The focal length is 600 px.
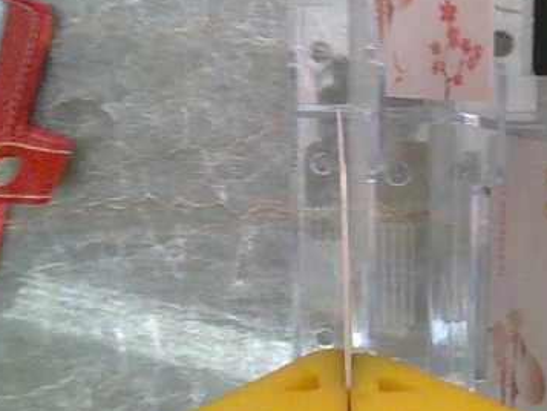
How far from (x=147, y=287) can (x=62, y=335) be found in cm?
3.8

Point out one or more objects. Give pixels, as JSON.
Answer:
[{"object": "credit card", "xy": [347, 238]}, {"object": "clear stand", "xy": [324, 86]}]

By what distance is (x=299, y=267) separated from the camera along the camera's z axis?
21.1cm

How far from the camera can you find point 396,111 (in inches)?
7.55

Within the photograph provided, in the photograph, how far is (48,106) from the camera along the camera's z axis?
21.3 centimetres

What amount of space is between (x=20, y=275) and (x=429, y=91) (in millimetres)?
163

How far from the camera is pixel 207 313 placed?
0.220m

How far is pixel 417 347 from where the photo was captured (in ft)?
0.676

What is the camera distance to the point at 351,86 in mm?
194

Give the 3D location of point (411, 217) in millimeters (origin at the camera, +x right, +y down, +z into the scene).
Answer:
(46, 4, 197)

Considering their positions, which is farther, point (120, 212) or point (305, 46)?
point (120, 212)

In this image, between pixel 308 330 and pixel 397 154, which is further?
pixel 308 330

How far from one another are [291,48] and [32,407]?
16.3 cm

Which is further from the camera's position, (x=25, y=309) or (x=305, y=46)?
(x=25, y=309)

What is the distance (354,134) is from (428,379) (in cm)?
12.6

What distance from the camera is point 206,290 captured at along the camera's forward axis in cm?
21.8

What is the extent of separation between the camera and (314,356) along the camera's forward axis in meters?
0.090

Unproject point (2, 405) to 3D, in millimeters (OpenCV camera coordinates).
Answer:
(-99, 73, 242)
